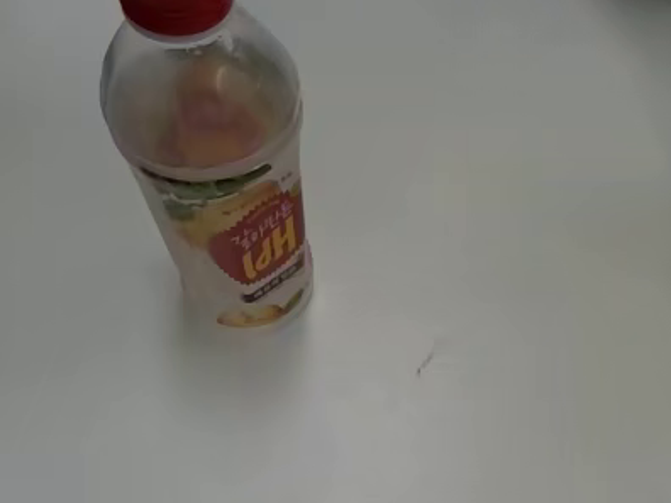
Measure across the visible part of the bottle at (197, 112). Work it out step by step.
True size ≈ 6.4 cm
Endpoints: (119, 149), (295, 66)
Size in the image = √((295 - 119)² + (149 - 66)²) = 195 px
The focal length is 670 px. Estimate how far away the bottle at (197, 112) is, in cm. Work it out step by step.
Depth = focal length × true size / size in the image = 670 × 6.4 / 195 = 22.0 cm
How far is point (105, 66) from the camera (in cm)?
20.7
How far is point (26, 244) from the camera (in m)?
0.353
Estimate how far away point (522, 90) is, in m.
0.429
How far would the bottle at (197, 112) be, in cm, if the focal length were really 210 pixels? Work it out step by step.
Depth = focal length × true size / size in the image = 210 × 6.4 / 195 = 6.9 cm
